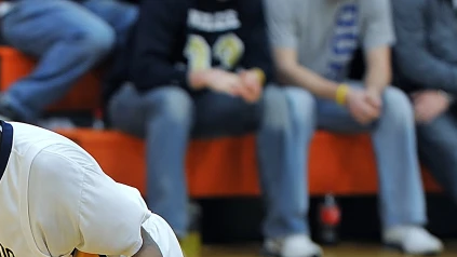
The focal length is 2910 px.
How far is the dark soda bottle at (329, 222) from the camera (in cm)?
1807.8
